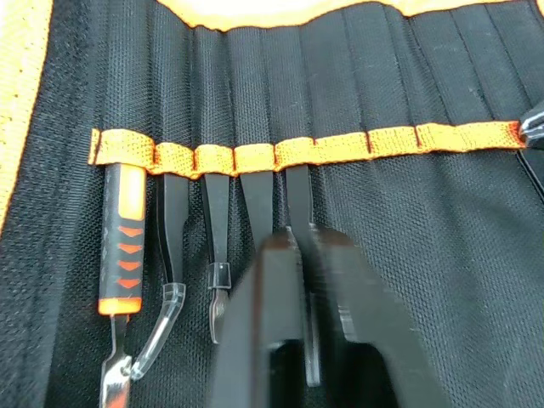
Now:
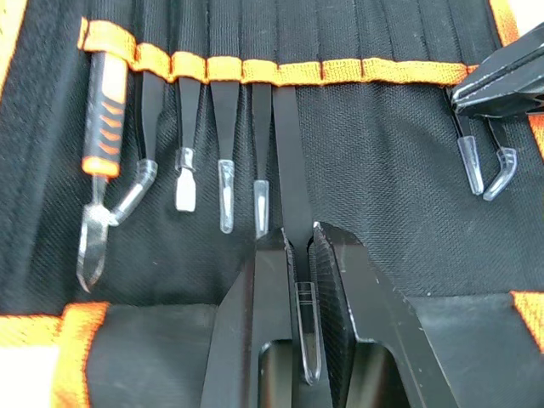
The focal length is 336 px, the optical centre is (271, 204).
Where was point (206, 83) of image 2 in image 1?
[235, 176]
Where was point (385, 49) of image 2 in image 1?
[438, 111]
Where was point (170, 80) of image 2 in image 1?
[194, 177]
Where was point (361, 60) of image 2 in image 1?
[415, 128]
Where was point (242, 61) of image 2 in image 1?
[274, 146]
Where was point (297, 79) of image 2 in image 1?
[339, 155]
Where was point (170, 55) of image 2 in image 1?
[193, 149]
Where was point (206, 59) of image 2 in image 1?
[233, 148]
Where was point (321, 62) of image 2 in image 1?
[367, 132]
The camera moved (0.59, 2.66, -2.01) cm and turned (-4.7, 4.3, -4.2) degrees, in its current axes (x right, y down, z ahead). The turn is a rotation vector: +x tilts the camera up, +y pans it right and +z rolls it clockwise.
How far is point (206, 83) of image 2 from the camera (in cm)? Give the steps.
Same point in image 1: (235, 176)
Lens distortion: small
Corrected for the turn = (235, 176) rotated by (4.7, -4.3, 4.2) degrees = (212, 144)
Disparity in y = 144 - 83 = 61 px
Pixels from centre = 144 - 204 = -60 px
Depth = (focal length * move down - pixels from centre * move ahead) / disparity = (336 * 2.66 - (-60) * (-2.01)) / 61 = (893.76 - 120.6) / 61 = 773.16 / 61 = 12.7 cm
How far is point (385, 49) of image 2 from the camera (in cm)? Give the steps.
Same point in image 1: (438, 111)
Lens distortion: small
Corrected for the turn = (438, 111) rotated by (4.7, -4.3, 4.2) degrees = (418, 96)
Disparity in y = 96 - 49 = 47 px
Pixels from centre = 96 - 204 = -108 px
Depth = (focal length * move down - pixels from centre * move ahead) / disparity = (336 * 2.66 - (-108) * (-2.01)) / 47 = (893.76 - 217.08) / 47 = 676.68 / 47 = 14.4 cm
